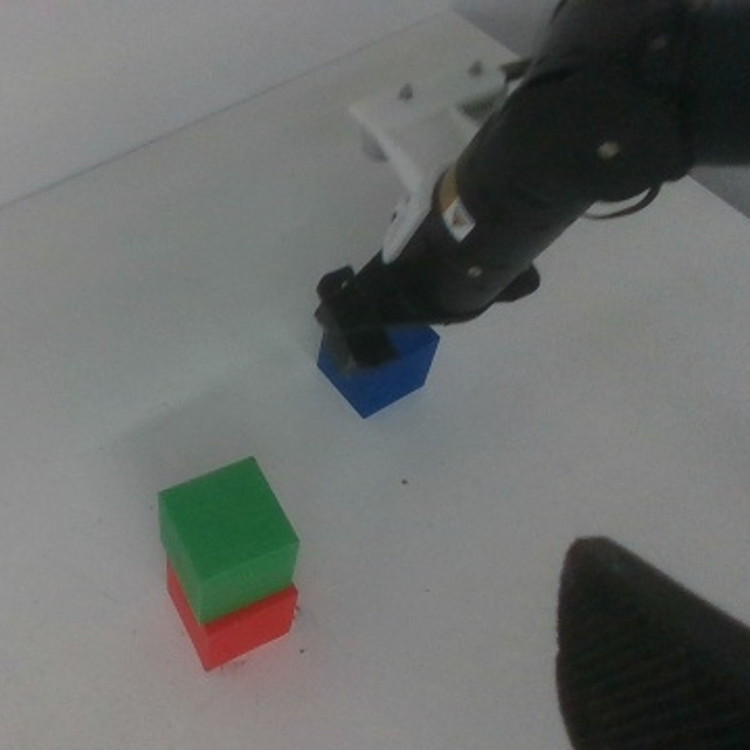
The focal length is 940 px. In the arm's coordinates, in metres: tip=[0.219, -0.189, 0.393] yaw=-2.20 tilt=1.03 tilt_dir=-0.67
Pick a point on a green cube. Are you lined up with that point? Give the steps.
Green cube: pixel (228, 534)
Spot straight below the gripper: below the picture
Gap right in the picture: about 0.002 m
Gap up in the picture: about 0.146 m
Picture right, in the arm's axes = (cos(yaw), sin(yaw)) = (cos(-2.20), sin(-2.20)) = (-0.589, -0.808)
Picture up, in the arm's axes = (-sin(yaw), cos(yaw)) = (0.808, -0.589)
Move = gap right * picture right + gap up * picture up = 0.002 * (-0.589, -0.808) + 0.146 * (0.808, -0.589) = (0.117, -0.088) m
Target = tip + move = (0.219, -0.189) + (0.117, -0.088) = (0.336, -0.277) m
Distance to move = sqrt(0.117^2 + (-0.088)^2) = 0.146 m
Lined up (within 0.02 m)? 0.146 >= 0.02, so no
